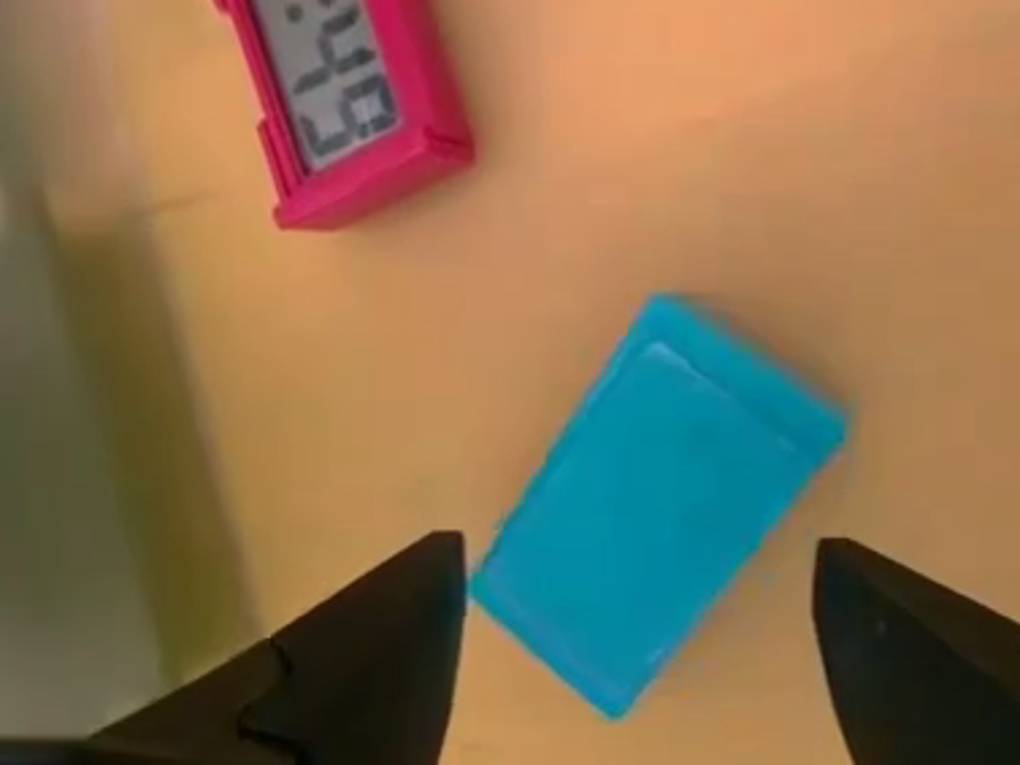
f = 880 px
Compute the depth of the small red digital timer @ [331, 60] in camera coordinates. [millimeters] Looks like 149 millimeters.
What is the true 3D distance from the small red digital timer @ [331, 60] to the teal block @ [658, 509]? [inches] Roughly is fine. Estimated: 4 inches.
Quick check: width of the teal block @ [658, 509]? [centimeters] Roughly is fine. 3 centimeters, roughly.
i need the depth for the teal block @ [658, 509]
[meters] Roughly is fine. Roughly 0.13 meters.
